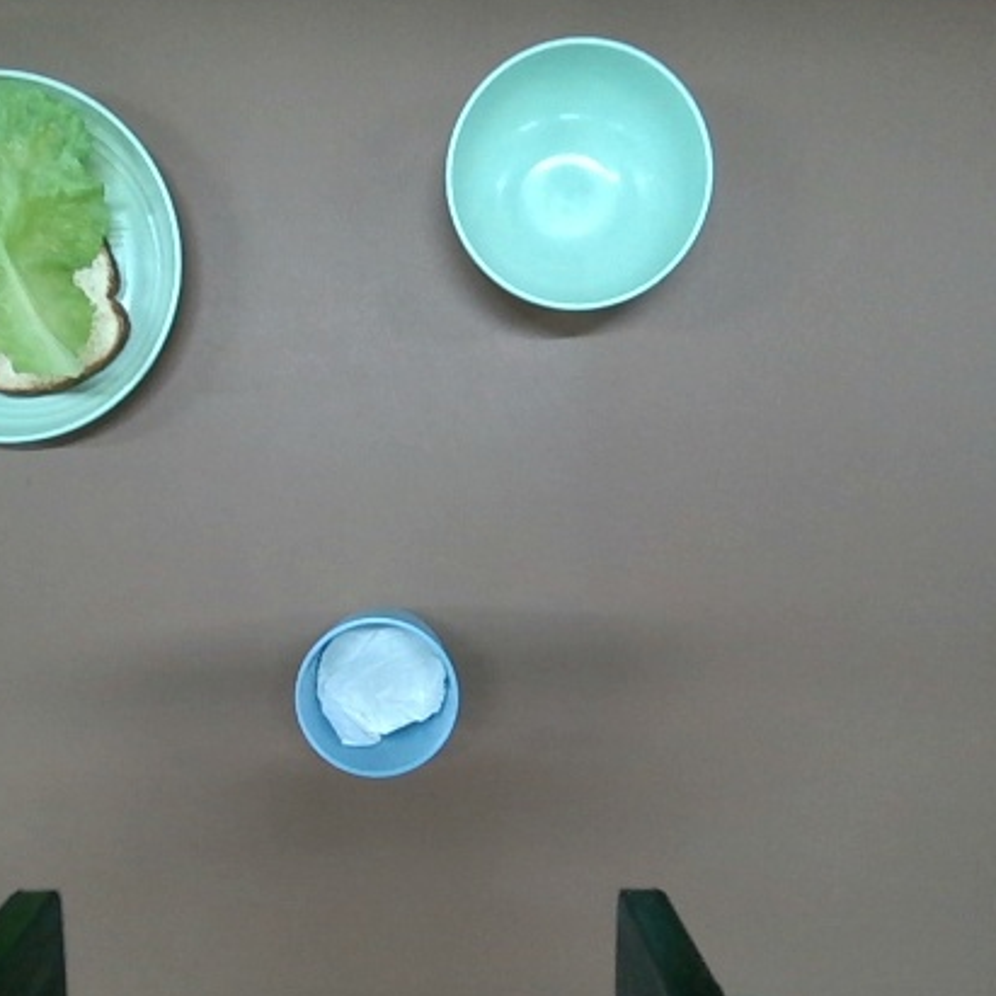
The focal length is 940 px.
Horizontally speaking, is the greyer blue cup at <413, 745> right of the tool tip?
yes
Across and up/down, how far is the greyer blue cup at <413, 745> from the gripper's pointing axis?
1.5 cm right, 6.5 cm down
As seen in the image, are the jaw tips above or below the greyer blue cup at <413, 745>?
below
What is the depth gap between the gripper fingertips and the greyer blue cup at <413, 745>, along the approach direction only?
about 32.1 cm
